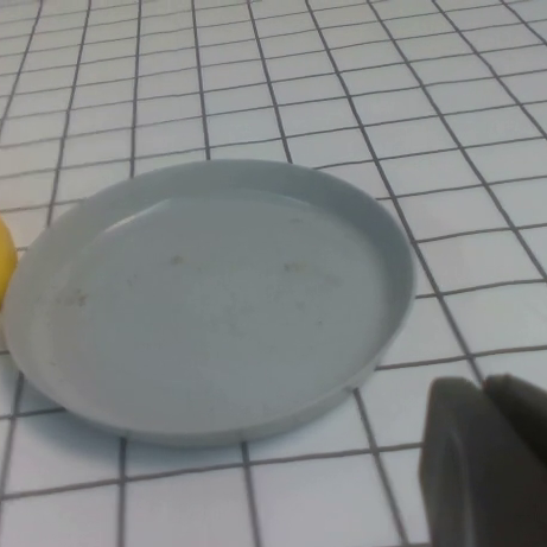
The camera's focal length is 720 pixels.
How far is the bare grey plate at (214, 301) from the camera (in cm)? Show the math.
Actual span ≈ 18.3 cm
Edge pixels: (5, 302), (411, 302)
Span in pixels = 411 - 5 = 406 px
Distance from the camera = focal length * actual span / span in pixels = 720 * 18.3 / 406 = 32.5 cm
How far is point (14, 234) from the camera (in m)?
0.410
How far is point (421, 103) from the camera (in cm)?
45.6
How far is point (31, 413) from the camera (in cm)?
31.1
